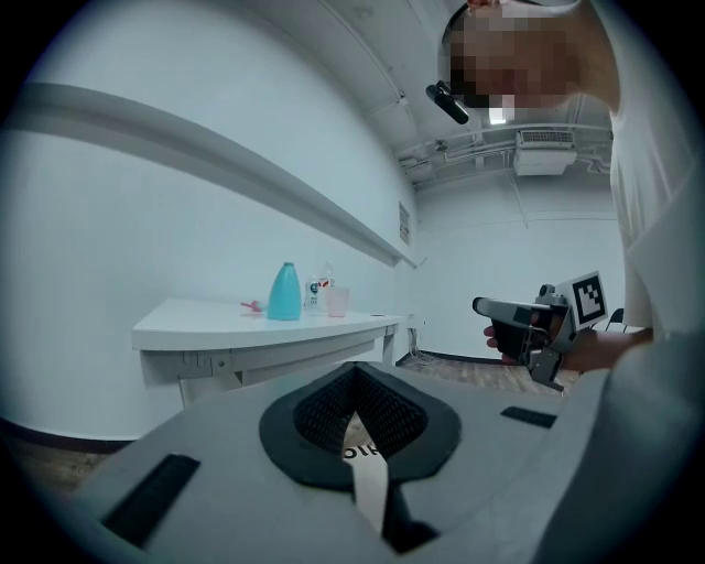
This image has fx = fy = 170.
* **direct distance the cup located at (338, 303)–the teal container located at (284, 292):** 0.20 m
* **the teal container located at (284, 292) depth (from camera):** 0.37 m
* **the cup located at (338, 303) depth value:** 0.53 m
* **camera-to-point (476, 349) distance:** 2.08 m
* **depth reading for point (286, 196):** 0.98 m
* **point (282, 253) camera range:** 0.97 m
